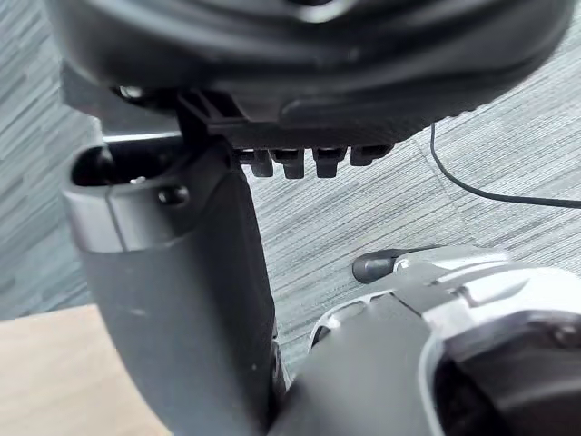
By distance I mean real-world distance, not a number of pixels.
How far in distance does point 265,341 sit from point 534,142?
2.149 ft

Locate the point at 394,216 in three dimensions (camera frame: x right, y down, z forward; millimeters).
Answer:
(206, -10, 574)

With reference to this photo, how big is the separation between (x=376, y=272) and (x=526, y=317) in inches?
18.74

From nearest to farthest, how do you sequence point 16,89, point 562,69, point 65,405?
point 65,405
point 562,69
point 16,89

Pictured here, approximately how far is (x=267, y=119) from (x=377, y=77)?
2.5 cm

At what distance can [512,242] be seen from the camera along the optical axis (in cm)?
51.2

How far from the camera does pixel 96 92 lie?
0.050 metres

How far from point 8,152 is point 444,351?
4.544ft

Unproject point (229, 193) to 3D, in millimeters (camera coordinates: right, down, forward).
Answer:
(-14, -6, 59)

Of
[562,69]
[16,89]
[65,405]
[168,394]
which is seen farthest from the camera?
[16,89]

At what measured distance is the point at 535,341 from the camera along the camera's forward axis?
0.068m

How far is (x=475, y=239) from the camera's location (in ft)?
1.737

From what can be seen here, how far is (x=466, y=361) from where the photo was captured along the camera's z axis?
68 mm

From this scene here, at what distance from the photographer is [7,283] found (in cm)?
89.3

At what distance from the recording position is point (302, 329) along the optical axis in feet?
2.011

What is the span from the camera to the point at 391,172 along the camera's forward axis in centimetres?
58.1

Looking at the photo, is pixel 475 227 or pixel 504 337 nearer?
pixel 504 337

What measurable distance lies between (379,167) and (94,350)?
0.589 meters

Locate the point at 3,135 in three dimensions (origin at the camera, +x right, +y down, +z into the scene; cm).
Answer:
(-105.1, -30.7, 95.5)

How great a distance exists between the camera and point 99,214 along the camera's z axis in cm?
4.5

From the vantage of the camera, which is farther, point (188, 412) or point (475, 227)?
point (475, 227)

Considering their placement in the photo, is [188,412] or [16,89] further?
[16,89]

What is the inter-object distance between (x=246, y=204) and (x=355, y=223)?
1.799 ft
